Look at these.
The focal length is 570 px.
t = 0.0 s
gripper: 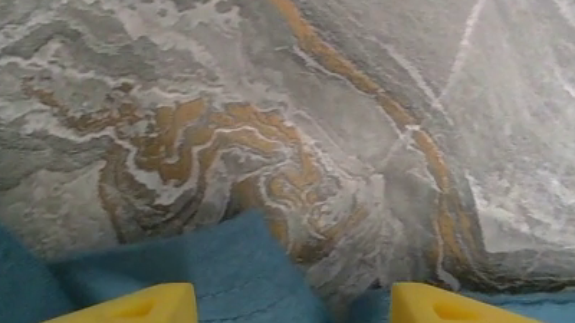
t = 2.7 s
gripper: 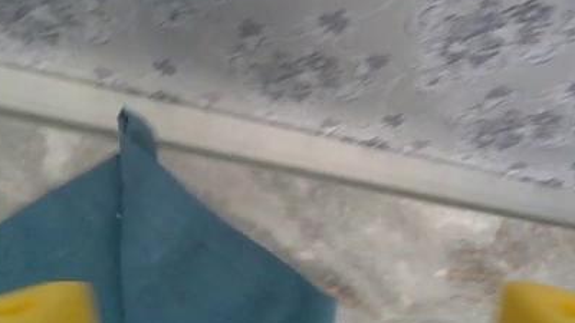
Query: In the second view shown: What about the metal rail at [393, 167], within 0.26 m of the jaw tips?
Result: Yes.
